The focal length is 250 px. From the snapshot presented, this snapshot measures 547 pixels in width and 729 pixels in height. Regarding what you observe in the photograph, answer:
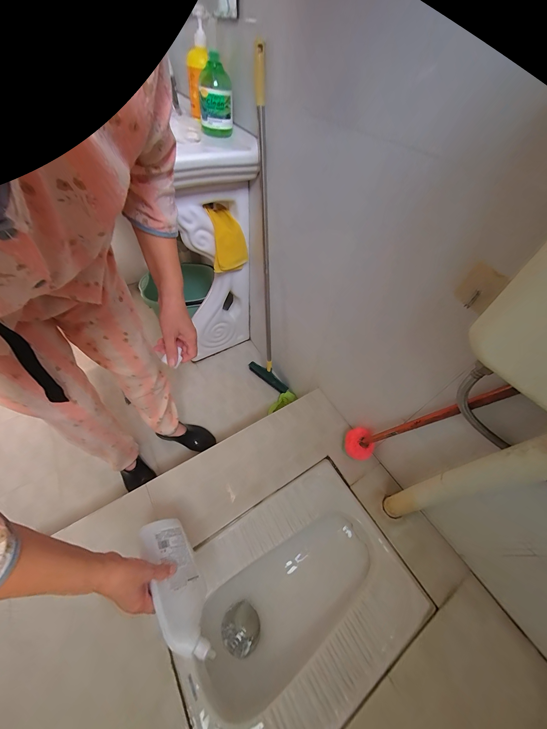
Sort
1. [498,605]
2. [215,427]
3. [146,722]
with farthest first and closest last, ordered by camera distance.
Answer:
[215,427] > [498,605] > [146,722]

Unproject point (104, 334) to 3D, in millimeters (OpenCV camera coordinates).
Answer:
(-387, -69, 571)

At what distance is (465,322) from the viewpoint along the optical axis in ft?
1.343

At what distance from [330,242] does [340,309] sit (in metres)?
0.187

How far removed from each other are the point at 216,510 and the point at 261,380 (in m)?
0.608

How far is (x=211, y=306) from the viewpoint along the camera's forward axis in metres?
1.045

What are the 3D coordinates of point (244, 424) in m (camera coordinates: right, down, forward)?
(-0.120, 0.248, 1.035)

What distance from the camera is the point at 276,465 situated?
0.741 metres

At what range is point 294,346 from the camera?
92.2 centimetres

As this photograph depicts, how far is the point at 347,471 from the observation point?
73.2 centimetres

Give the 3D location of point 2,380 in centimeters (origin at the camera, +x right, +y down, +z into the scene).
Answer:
(-48.3, 2.9, 44.6)

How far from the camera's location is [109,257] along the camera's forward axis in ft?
1.683

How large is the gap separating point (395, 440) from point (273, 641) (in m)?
0.587

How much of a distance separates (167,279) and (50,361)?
1.005 feet

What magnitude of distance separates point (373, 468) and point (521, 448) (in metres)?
0.446

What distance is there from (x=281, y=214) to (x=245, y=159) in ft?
0.565

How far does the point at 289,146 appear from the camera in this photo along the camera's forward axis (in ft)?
1.810

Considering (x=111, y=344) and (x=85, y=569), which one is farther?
(x=111, y=344)

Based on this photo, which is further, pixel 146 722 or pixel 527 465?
pixel 146 722

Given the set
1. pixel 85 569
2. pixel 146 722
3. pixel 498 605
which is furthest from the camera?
pixel 498 605

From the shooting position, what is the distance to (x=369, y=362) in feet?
2.342

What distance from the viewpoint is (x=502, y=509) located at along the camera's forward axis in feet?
1.608

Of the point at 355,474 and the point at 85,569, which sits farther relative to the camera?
the point at 355,474
